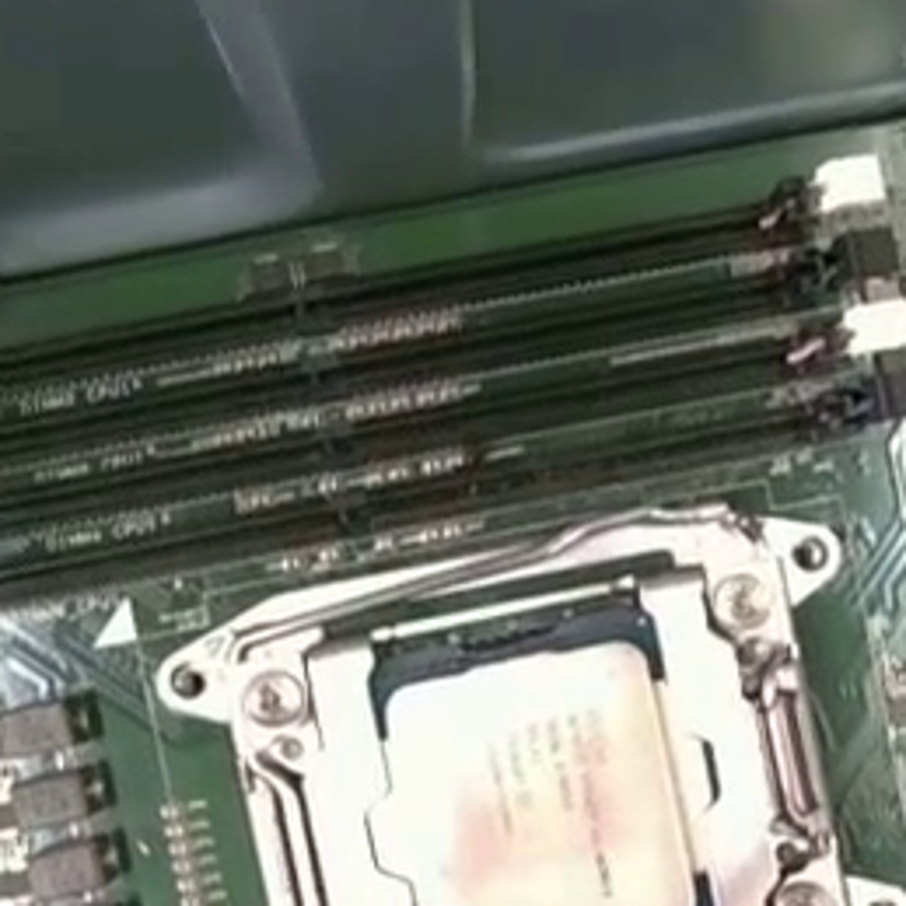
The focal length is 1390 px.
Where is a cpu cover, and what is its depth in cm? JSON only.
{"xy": [771, 806], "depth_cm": 20.3}
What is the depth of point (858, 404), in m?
0.198
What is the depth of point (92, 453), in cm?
20.3
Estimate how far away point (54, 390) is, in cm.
20.2
